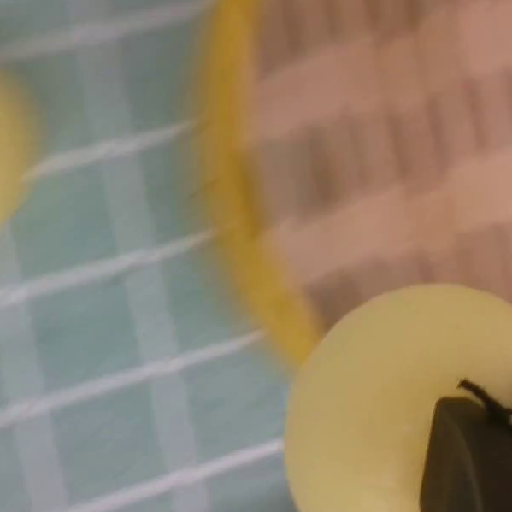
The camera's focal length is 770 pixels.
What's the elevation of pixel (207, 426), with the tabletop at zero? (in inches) It's 0.0 in up.
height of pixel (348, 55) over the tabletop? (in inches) Its height is 1.2 in.
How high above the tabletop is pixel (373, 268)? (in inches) It's 1.1 in up.
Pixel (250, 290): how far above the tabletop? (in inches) Its height is 0.7 in.
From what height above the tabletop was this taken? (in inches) It's 10.9 in up.
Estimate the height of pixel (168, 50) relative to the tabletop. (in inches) Its height is 0.0 in.
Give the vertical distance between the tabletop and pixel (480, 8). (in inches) It's 1.2 in up.
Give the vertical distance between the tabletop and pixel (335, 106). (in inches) Its height is 1.2 in.
